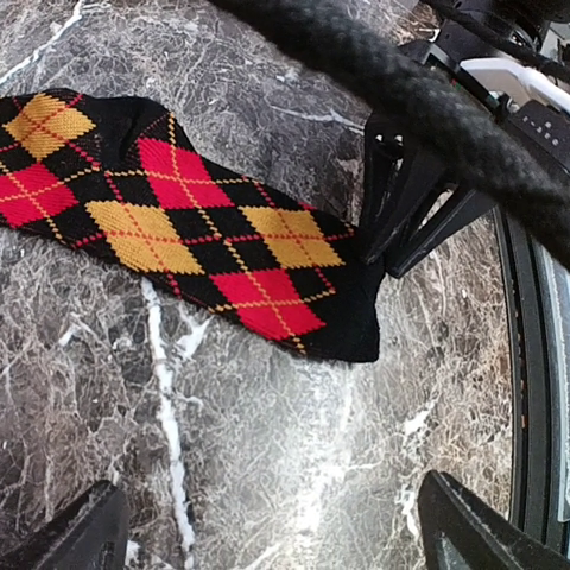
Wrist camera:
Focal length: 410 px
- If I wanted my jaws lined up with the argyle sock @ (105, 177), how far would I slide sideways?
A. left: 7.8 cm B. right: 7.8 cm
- A
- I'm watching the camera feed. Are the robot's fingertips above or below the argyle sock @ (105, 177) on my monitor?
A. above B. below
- B
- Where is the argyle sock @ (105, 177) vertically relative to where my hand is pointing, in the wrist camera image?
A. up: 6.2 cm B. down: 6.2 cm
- A
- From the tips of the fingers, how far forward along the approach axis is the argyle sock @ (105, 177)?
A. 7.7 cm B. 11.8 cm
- B
